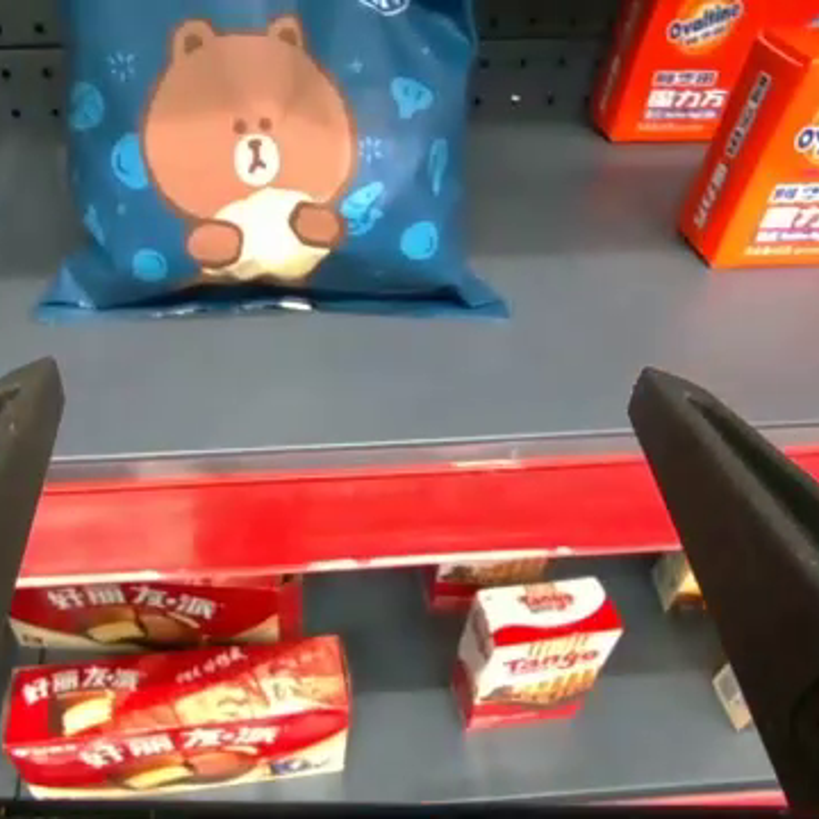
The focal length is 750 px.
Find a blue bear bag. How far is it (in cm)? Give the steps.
Location: (265, 114)
Opposite edges: (69, 159), (460, 159)
Apparent span = 460 − 69 = 391 px
Real span ≈ 16.7 cm
Distance = focal length × real span / apparent span = 750 × 16.7 / 391 = 32.0 cm
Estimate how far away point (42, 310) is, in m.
0.338
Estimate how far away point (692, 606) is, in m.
0.697
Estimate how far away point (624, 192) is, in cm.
42.8
